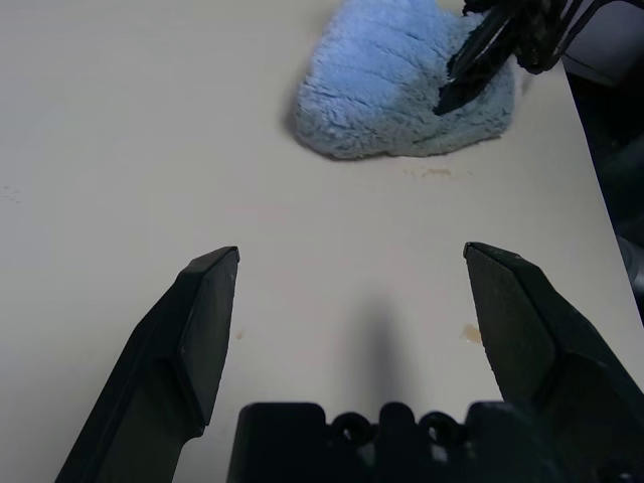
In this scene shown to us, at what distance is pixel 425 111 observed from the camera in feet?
0.756

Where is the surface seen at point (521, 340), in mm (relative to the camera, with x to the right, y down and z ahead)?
(44, 22, 88)

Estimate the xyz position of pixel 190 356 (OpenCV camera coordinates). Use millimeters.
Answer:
(-28, 24, 82)

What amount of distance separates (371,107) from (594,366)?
17.6cm

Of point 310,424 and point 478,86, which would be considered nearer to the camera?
point 310,424

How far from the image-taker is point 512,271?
0.317 ft

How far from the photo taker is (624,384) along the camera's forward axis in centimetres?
6.8

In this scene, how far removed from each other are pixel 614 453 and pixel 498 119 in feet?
0.766

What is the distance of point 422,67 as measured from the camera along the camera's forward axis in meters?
0.223

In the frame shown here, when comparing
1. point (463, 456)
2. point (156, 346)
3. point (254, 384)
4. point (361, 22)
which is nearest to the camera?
point (463, 456)

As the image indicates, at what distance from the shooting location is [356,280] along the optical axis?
0.180 meters

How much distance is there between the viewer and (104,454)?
0.200 ft

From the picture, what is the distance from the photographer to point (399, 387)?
15.3 cm

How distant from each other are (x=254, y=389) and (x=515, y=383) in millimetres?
88

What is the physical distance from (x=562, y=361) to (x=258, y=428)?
5.8cm

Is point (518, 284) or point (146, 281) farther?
point (146, 281)

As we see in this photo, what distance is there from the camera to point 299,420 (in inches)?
2.44
